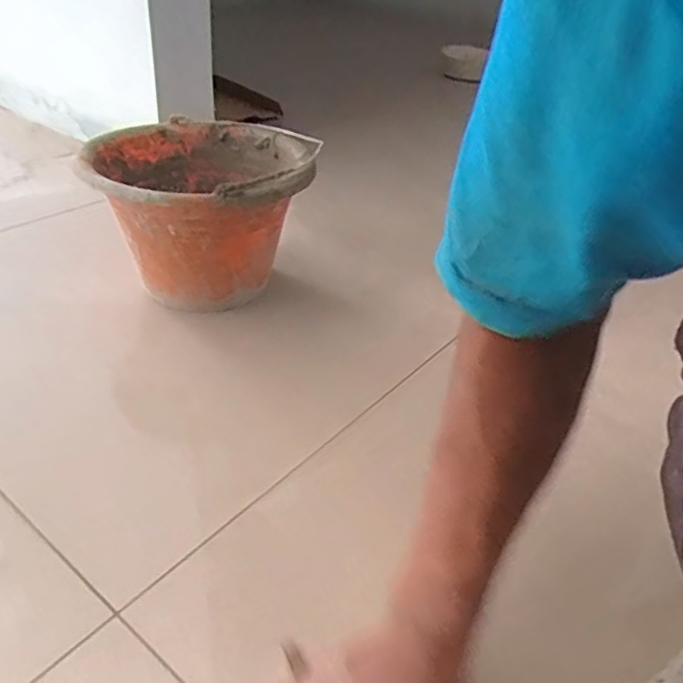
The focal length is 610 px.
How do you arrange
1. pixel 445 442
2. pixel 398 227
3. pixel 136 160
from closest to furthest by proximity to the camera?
pixel 445 442, pixel 136 160, pixel 398 227

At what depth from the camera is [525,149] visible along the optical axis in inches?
9.98

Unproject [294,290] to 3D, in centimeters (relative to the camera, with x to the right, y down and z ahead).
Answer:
(-5.9, -6.5, 76.3)

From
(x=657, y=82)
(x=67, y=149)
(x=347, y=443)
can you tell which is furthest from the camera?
(x=67, y=149)

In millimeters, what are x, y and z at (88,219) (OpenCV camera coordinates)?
(-240, -116, 576)

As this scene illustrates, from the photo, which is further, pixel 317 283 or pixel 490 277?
pixel 317 283

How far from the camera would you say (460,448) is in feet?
1.22

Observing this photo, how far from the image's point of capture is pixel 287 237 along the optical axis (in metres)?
0.71

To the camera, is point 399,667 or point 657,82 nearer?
point 657,82

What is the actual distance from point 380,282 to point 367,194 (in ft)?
0.39

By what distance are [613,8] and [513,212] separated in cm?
9.7

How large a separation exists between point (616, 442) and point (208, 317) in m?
0.46

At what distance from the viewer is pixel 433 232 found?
84.0 centimetres

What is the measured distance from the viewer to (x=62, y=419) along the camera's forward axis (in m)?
0.73

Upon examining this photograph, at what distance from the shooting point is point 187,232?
608mm

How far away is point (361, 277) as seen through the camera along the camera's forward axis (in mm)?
808

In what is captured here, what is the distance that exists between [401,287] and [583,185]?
0.61 metres

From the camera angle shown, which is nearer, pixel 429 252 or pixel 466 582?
pixel 466 582

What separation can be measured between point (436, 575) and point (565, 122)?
0.820ft

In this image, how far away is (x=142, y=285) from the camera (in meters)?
0.66

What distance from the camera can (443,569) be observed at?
351 mm

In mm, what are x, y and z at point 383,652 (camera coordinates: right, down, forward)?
(24, 174, 340)

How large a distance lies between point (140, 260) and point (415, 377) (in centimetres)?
30.5
